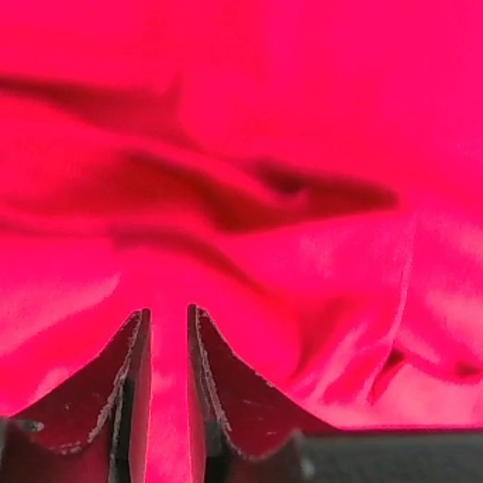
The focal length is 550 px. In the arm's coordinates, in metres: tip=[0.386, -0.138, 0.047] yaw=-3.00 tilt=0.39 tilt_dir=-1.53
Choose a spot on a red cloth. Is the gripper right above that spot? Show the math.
Red cloth: pixel (3, 133)
Spot straight below the gripper: (164, 273)
Error right in the image ≈ -0.043 m
Error up in the image ≈ 0.046 m
Image right, in the arm's axes = (cos(yaw), sin(yaw)) = (cos(-3.00), sin(-3.00)) = (-0.990, -0.141)
Image up, in the arm's axes = (-sin(yaw), cos(yaw)) = (0.141, -0.990)
Move = error right × image right + error up × image up = -0.043 × (-0.990, -0.141) + 0.046 × (0.141, -0.990) = (0.049, -0.039) m
Goal = tip + move = (0.386, -0.138) + (0.049, -0.039) = (0.435, -0.177) m
Distance to move = √(0.049² + (-0.039)²) = 0.063 m
Lined up (within 0.02 m)? 0.063 ≥ 0.02, so no
